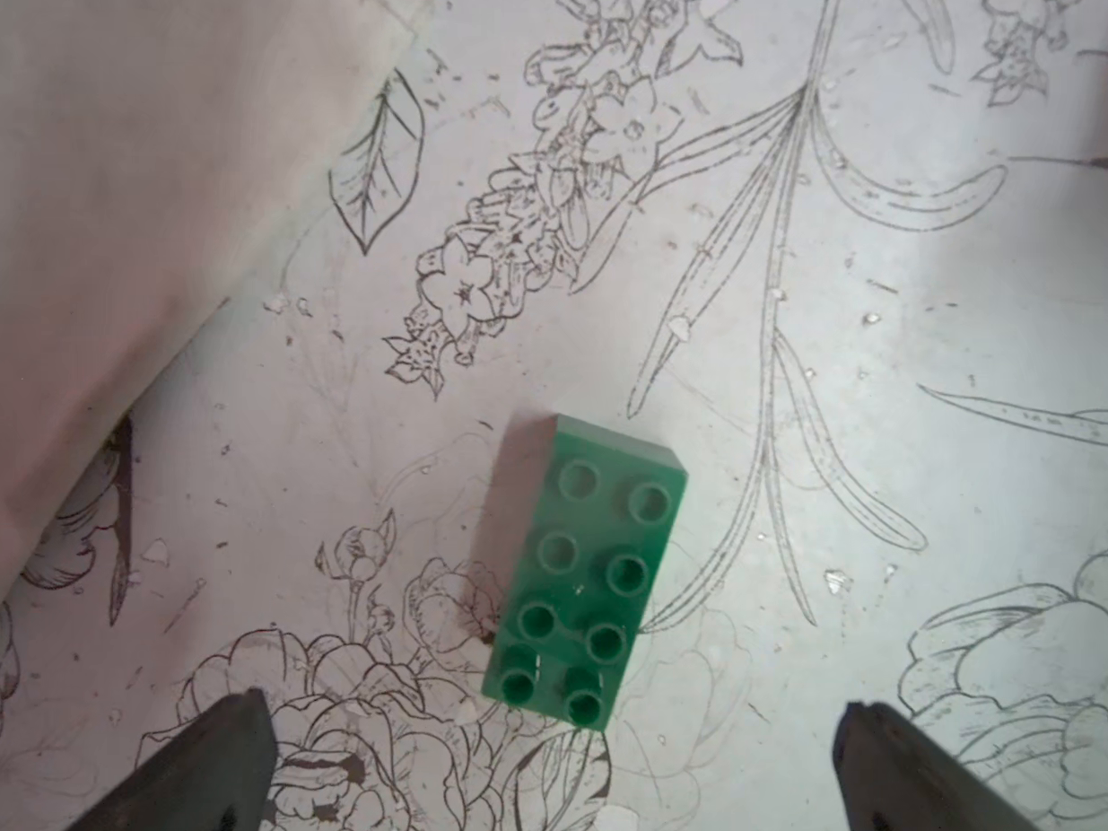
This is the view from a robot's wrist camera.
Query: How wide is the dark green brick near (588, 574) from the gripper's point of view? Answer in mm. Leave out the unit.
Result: 31
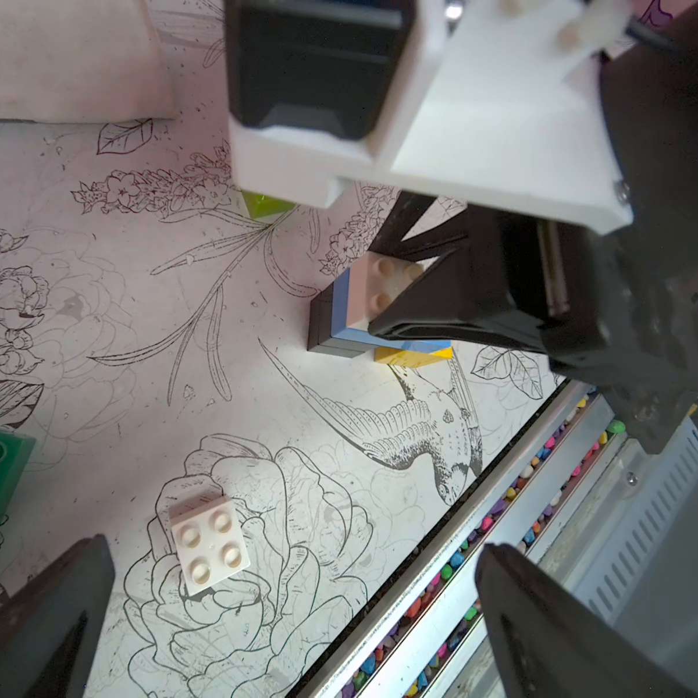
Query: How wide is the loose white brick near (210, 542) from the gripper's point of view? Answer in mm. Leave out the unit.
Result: 32
